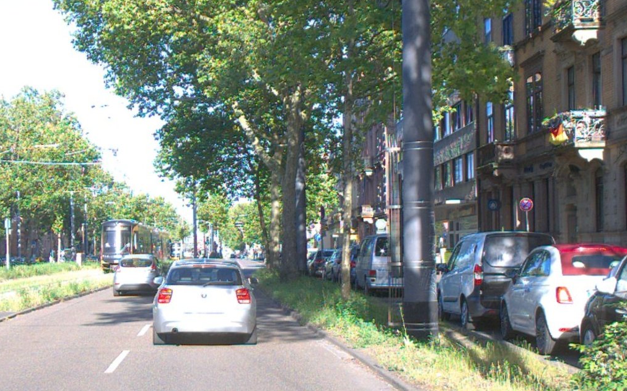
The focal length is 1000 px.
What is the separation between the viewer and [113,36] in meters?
35.3

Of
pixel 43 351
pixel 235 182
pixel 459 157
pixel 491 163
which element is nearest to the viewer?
pixel 43 351

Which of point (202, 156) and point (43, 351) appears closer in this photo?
point (43, 351)

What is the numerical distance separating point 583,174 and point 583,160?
0.68 meters

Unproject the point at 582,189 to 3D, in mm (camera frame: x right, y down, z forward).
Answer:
(9372, -184, 35999)

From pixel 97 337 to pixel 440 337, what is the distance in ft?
20.6

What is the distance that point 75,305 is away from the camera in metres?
28.4

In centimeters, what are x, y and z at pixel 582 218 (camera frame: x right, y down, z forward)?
(982, 82, 3776)

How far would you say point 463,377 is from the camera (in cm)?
1150

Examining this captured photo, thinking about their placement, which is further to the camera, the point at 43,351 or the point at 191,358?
the point at 43,351

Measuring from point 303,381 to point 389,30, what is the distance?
986cm

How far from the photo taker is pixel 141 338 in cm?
1794

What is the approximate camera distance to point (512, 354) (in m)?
13.3

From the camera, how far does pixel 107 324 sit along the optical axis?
69.8ft

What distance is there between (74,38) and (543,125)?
1663 cm

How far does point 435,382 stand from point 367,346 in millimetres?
4301

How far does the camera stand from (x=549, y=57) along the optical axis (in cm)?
3967

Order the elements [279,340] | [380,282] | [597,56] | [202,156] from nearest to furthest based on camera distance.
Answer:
[279,340] → [380,282] → [597,56] → [202,156]

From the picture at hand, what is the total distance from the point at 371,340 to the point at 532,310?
2.54m

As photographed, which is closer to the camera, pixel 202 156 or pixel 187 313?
pixel 187 313

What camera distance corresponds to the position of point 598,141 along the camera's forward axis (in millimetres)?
32939

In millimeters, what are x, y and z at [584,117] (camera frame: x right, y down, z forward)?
(8658, -2373, 33173)

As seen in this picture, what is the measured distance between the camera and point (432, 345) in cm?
1532
